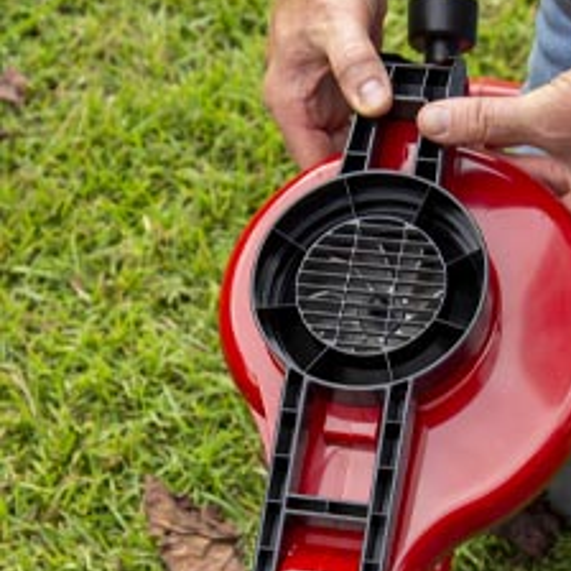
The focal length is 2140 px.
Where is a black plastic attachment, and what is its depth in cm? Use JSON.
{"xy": [363, 337], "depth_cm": 101.2}
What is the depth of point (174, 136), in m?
1.474
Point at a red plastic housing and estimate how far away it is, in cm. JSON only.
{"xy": [455, 414], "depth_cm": 102.0}
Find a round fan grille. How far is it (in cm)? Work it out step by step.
Location: (370, 281)
Endpoints: (253, 304), (485, 258)
Apparent size = √((485 - 253)² + (304 - 258)²) = 237 px
True size ≈ 11.3 cm
Distance = focal length · true size / apparent size = 2140 · 11.3 / 237 = 102.0 cm
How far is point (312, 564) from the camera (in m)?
0.979
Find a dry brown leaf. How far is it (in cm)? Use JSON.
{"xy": [192, 544], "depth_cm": 131.4}
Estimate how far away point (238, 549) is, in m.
1.317
